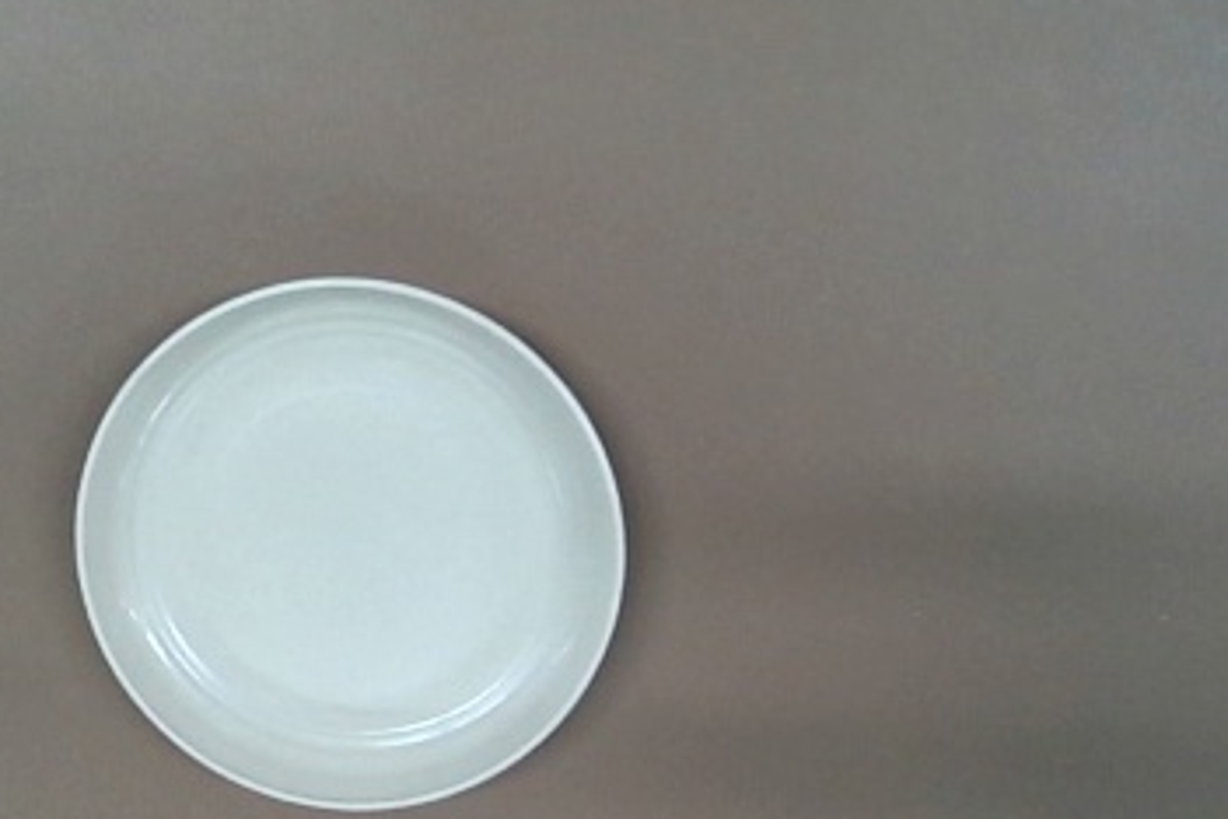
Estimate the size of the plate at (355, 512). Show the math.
Real size ≈ 19.9 cm
Edge pixels: (78, 544), (624, 544)
Apparent size = 624 − 78 = 546 px
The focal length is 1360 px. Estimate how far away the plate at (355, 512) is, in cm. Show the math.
Depth = focal length × real size ÷ apparent size = 1360 × 19.9 ÷ 546 = 49.6 cm
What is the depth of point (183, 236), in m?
0.483
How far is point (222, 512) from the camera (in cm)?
50.9
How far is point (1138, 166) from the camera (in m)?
0.463
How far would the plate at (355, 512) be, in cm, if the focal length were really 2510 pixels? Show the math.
Depth = focal length × real size ÷ apparent size = 2510 × 19.9 ÷ 546 = 91.5 cm
